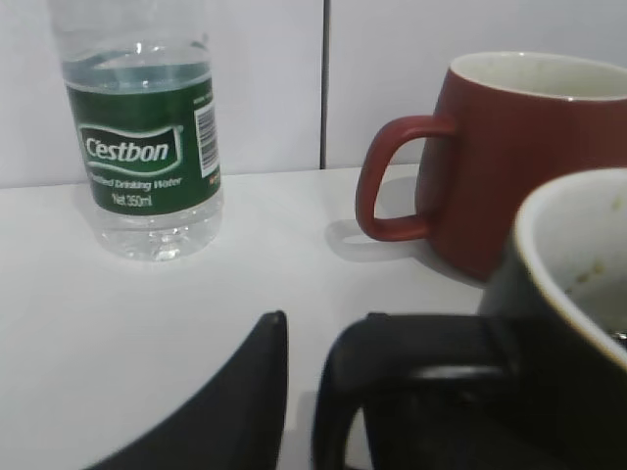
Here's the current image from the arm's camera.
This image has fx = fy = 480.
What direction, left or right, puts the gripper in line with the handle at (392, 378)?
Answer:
Right
